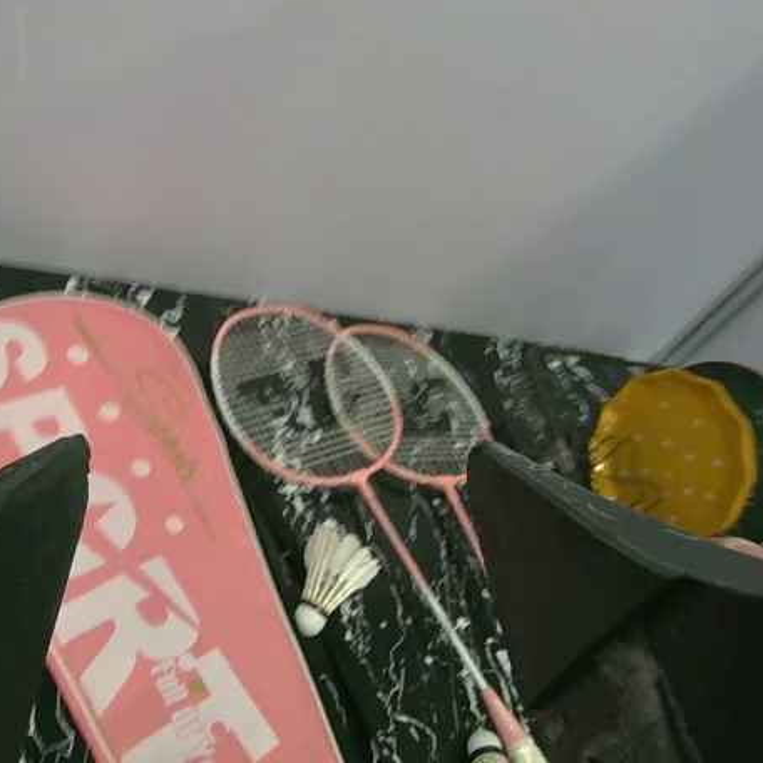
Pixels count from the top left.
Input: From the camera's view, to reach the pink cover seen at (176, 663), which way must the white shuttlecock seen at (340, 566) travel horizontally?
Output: Left
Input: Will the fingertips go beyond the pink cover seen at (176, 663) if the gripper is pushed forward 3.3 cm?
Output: No
